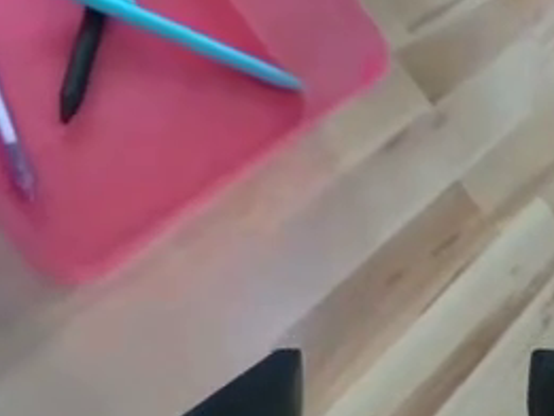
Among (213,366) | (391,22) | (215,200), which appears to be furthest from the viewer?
(391,22)

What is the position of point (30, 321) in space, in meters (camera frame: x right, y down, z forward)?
(-0.103, 0.049, 0.303)

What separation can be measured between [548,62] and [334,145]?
19.8 centimetres

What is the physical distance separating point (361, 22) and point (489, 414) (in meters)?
0.224

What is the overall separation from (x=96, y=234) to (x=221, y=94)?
0.100 m

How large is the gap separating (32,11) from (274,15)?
117 millimetres

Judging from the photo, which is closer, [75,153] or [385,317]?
[75,153]

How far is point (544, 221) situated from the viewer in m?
0.432

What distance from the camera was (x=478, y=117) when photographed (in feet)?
1.434

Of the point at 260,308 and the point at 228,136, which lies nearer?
the point at 260,308

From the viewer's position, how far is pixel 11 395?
11.44 inches

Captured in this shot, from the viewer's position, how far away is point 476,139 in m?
0.431

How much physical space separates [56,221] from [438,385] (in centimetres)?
21.1

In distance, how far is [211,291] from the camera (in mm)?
336

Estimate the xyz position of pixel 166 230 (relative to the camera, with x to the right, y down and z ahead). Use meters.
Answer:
(-0.051, 0.011, 0.337)

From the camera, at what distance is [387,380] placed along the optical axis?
355mm

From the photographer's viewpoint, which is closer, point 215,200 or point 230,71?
point 215,200

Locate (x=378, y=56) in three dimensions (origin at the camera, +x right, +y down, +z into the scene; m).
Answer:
(0.050, -0.073, 0.335)

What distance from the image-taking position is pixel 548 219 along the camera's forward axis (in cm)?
43.5

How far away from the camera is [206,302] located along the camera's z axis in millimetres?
333

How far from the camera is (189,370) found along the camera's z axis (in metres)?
0.320

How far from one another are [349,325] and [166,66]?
0.162 metres

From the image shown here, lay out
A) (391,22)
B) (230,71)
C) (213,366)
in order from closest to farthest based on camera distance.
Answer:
(213,366) < (230,71) < (391,22)
